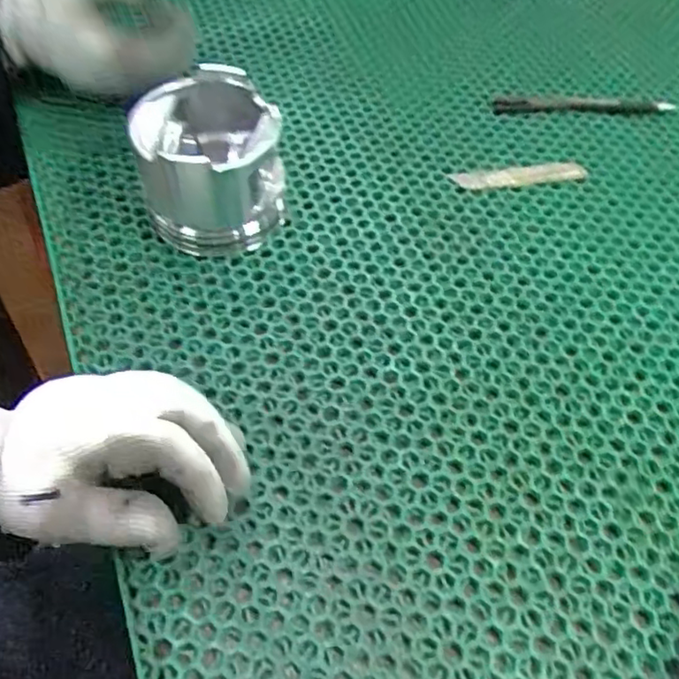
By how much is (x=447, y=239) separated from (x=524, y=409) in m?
0.138

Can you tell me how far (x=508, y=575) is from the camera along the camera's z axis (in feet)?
1.054

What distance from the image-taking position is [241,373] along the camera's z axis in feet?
1.258

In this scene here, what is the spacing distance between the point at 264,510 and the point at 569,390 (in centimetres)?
19.2

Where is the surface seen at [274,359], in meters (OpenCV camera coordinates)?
(-0.039, 0.012, 0.390)

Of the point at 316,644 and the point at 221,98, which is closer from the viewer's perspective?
the point at 316,644

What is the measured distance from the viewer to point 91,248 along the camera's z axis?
1.412ft

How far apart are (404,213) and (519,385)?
0.503ft

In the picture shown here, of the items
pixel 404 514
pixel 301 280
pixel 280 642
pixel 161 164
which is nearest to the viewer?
pixel 280 642

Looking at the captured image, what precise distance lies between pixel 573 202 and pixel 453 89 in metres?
0.152

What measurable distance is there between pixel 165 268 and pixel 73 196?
98 mm

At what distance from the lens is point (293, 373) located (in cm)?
38.3

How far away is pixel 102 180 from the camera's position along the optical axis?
0.469 meters

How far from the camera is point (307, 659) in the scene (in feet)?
0.976

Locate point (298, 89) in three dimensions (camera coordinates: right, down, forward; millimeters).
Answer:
(-35, -212, 549)

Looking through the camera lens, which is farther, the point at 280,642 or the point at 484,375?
the point at 484,375

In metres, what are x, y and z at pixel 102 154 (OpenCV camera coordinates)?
(-0.175, -0.137, 0.479)

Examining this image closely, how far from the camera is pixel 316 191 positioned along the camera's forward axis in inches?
18.50

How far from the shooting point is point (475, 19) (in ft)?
2.027

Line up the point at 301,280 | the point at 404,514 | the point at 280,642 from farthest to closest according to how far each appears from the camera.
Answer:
the point at 301,280, the point at 404,514, the point at 280,642

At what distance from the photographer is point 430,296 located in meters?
0.421

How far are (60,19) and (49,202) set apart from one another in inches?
5.21

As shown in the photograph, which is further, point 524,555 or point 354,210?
point 354,210
